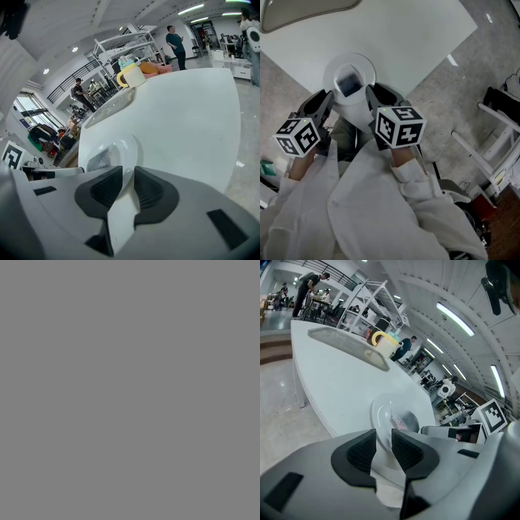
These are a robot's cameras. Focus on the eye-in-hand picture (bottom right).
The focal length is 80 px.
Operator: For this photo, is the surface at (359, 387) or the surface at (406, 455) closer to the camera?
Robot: Between the surface at (406, 455) and the surface at (359, 387), the nearer to the camera turns out to be the surface at (406, 455).
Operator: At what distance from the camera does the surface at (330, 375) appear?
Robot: The surface at (330, 375) has a depth from the camera of 121 mm.
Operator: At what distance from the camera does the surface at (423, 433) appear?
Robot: The distance between the lens and the surface at (423, 433) is 154 mm.
